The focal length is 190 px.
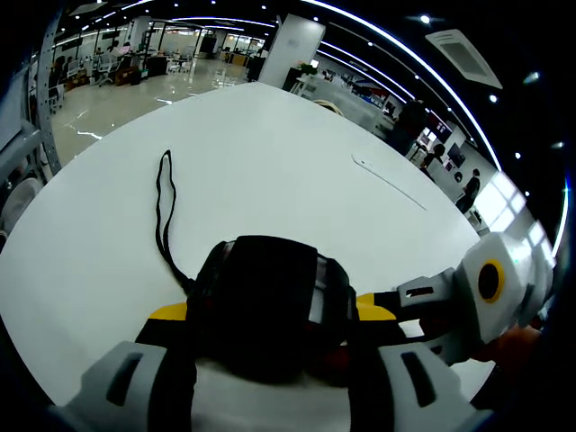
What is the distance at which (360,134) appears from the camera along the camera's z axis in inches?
28.24

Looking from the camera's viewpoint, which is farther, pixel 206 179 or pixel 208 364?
pixel 206 179

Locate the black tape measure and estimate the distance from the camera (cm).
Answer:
[263,286], 7.1 cm

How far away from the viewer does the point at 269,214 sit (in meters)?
0.21

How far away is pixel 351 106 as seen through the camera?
3.310ft

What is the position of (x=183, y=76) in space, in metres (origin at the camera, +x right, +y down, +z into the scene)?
(-2.305, -3.395, 3.099)

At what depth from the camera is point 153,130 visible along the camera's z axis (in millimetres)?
236

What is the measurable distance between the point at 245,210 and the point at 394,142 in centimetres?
273.5

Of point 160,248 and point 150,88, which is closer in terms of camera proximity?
point 160,248

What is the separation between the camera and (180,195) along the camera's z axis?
0.585 ft

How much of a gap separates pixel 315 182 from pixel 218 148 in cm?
15.7

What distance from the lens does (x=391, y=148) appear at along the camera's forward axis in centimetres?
87.5

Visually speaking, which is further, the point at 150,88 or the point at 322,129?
the point at 150,88

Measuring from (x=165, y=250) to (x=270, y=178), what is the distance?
0.538 ft

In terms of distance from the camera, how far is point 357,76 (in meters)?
4.31

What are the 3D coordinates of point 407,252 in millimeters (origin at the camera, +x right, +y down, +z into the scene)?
(214, 54, 267)

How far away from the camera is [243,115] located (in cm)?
37.7

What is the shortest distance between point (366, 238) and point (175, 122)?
36.7 cm
